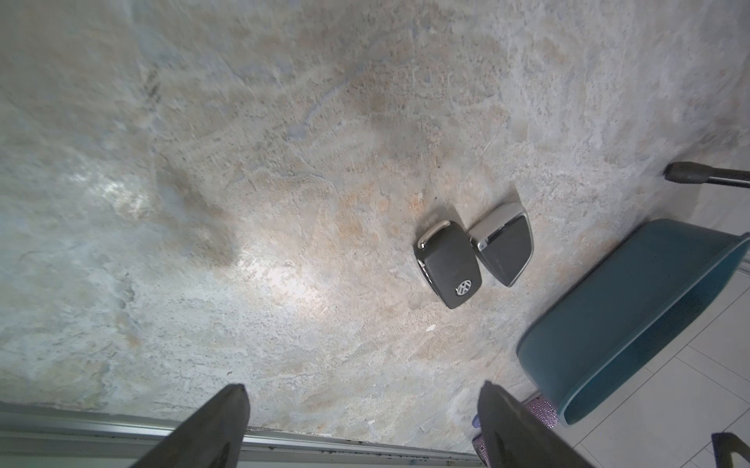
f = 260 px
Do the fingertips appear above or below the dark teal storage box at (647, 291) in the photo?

below

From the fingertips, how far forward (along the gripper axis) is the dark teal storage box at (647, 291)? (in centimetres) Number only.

13.9

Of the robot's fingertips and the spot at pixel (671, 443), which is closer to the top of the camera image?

the robot's fingertips

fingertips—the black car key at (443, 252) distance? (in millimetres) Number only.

88

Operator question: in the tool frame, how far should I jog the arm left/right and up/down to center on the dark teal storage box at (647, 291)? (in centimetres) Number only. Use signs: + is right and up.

[+26.6, -5.9]

